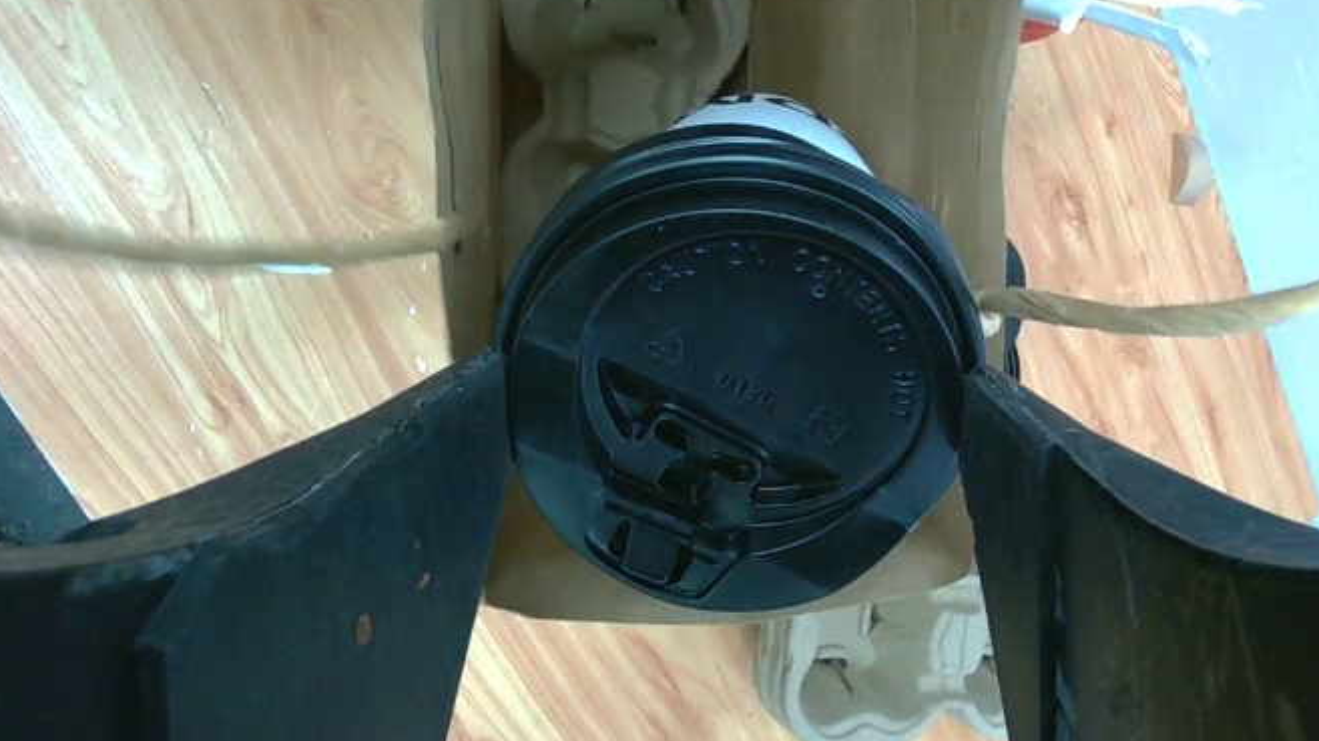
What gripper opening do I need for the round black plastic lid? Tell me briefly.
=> Just about 8.0 centimetres.
